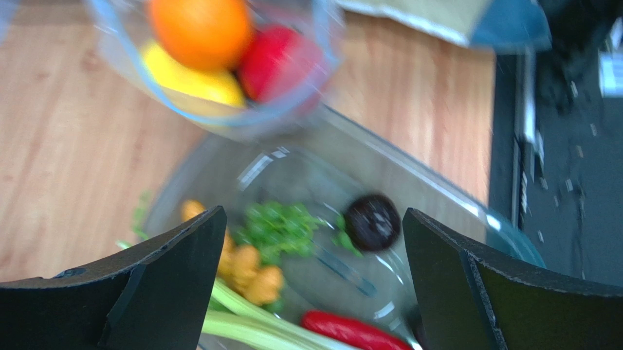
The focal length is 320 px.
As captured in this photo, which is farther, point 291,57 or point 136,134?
point 136,134

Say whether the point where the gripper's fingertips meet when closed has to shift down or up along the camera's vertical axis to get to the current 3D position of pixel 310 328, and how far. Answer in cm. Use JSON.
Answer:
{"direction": "down", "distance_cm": 13.1}

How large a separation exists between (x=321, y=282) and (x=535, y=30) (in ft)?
1.199

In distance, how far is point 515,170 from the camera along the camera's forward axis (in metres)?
0.380

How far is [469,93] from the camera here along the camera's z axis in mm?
402

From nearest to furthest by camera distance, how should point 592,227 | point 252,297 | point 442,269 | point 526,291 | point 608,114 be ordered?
1. point 526,291
2. point 442,269
3. point 252,297
4. point 592,227
5. point 608,114

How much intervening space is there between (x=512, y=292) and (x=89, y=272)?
0.097m

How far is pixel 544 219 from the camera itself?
1.178 feet

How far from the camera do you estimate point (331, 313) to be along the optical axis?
35.0cm

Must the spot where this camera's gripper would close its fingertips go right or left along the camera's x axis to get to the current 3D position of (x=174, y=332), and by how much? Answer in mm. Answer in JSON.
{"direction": "left", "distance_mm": 43}

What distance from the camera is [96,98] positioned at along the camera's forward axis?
1.417 ft

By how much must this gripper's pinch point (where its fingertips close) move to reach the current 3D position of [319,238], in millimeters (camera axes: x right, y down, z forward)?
(4, 52, 221)

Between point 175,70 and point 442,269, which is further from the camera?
point 175,70

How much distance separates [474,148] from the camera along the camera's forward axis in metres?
0.385

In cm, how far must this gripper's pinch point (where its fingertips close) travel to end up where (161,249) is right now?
7.2

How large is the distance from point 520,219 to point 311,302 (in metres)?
0.258

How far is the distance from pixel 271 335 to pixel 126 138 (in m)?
0.318

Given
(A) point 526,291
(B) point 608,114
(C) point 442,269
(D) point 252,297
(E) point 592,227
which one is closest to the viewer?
(A) point 526,291

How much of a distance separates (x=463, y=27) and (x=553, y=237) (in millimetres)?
260

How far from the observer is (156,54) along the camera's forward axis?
26.9cm

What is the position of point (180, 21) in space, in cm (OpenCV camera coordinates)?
(-9.8, -11.3, 22.6)

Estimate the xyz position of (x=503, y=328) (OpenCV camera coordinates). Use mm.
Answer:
(43, 34, 71)

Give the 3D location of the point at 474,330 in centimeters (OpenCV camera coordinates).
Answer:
(4.2, 4.1, 8.4)

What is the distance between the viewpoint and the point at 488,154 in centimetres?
38.2

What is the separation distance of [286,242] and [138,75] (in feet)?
0.656

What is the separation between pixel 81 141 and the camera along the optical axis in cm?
41.8
